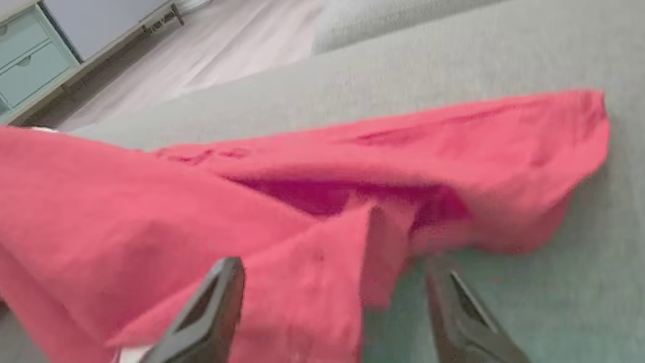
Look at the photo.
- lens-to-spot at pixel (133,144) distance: 38.1 centimetres
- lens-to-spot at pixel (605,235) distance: 14.3 centimetres
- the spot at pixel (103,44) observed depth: 251.4 centimetres
